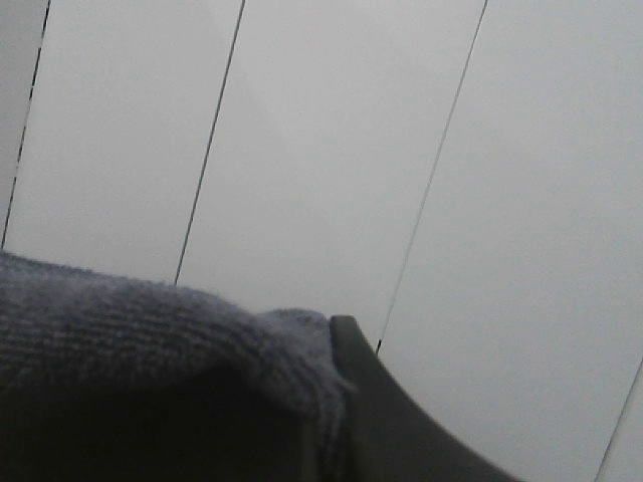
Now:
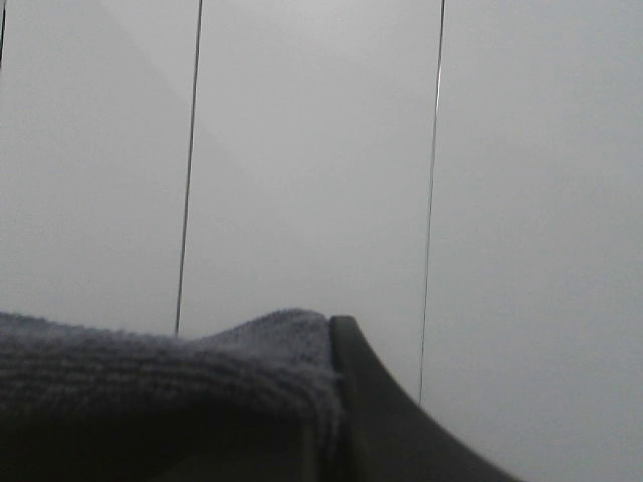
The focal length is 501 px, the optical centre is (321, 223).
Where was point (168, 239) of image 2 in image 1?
[190, 167]
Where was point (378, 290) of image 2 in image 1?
[365, 250]
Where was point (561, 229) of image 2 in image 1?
[537, 232]
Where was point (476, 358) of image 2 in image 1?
[435, 324]
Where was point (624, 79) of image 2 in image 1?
[634, 109]
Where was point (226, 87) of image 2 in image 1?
[266, 38]
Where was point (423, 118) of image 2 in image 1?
[441, 106]
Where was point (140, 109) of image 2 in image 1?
[183, 42]
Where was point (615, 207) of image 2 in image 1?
[590, 223]
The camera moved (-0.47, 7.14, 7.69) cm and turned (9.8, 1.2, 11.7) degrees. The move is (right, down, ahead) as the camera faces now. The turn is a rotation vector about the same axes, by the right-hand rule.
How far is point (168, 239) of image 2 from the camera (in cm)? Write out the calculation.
In image 1: (190, 167)
Lens distortion: small
With the camera's turn undone = (190, 167) rotated by (-9.8, -1.2, -11.7) degrees = (179, 281)
Shift in y = 281 - 239 = 42 px
Pixels from centre = 281 - 223 = 58 px
Depth = (focal length * move down - pixels from centre * move ahead) / shift = (501 * 7.14 - 58 * 7.69) / 42 = (3577.14 - 446.02) / 42 = 3131.12 / 42 = 74.6 cm
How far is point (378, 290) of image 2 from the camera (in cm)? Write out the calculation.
In image 1: (365, 250)
Lens distortion: small
With the camera's turn undone = (365, 250) rotated by (-9.8, -1.2, -11.7) degrees = (369, 328)
Shift in y = 328 - 290 = 38 px
Pixels from centre = 328 - 223 = 105 px
Depth = (focal length * move down - pixels from centre * move ahead) / shift = (501 * 7.14 - 105 * 7.69) / 38 = (3577.14 - 807.45) / 38 = 2769.69 / 38 = 72.9 cm
